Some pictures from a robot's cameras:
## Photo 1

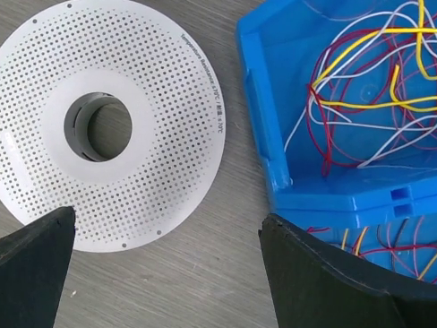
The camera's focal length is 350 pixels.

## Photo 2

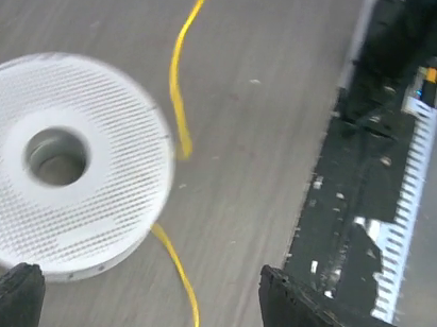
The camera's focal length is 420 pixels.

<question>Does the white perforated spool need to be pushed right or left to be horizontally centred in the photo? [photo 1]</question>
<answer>Right.</answer>
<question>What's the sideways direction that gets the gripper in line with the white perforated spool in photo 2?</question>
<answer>Left.</answer>
